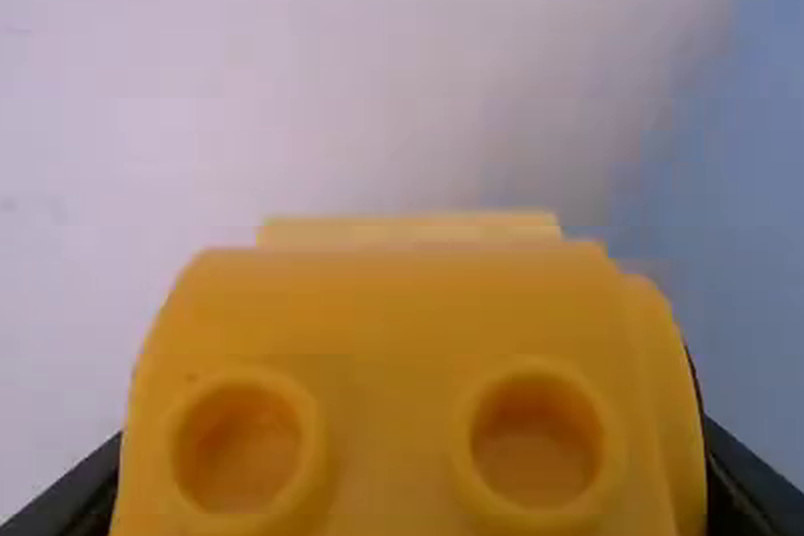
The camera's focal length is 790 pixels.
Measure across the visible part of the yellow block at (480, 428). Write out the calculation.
Real size ≈ 4.9 cm
Endpoints: (127, 428), (701, 428)
Size in the image = 701 - 127 = 574 px
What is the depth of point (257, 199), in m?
0.157
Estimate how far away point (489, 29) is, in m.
0.161
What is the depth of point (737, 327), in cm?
15.4
